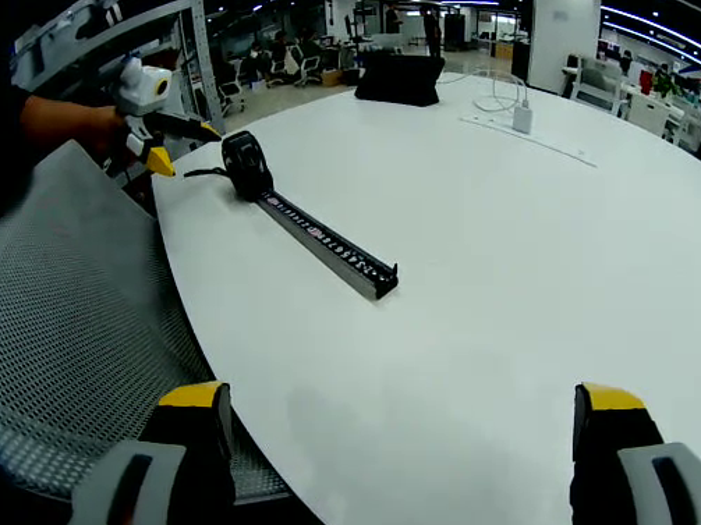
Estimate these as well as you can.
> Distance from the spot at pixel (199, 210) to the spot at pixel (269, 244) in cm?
16.9 cm
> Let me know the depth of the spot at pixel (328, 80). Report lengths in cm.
404.6 cm
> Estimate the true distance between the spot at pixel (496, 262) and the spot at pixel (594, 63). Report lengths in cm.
330.0 cm
